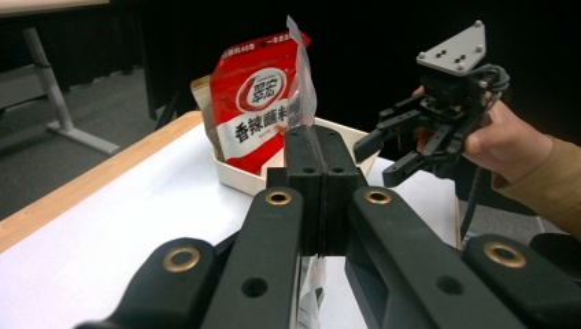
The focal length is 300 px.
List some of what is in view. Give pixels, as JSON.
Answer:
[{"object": "bag", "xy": [303, 76]}]

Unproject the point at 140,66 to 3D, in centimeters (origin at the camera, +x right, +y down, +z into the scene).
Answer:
(-130.1, -85.3, 256.5)

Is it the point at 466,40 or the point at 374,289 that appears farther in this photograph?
the point at 466,40

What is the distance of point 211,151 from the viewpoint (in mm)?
549

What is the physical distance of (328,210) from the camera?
0.292ft

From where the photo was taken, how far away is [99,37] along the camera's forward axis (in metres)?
2.150

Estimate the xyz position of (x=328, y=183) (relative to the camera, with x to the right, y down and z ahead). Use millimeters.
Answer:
(11, 5, 86)

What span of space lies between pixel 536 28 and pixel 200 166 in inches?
34.59

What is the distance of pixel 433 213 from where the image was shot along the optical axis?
1.557 ft

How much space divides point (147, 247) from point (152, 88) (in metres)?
1.308

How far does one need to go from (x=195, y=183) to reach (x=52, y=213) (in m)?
0.195

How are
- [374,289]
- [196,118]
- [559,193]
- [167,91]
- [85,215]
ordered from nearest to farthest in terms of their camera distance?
1. [374,289]
2. [559,193]
3. [85,215]
4. [196,118]
5. [167,91]

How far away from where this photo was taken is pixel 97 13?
3.557ft

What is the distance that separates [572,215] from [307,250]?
404mm

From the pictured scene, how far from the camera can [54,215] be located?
0.406 metres

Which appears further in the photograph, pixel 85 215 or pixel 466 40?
pixel 85 215

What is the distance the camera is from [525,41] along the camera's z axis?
0.761 metres

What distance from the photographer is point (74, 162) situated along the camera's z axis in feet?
4.919
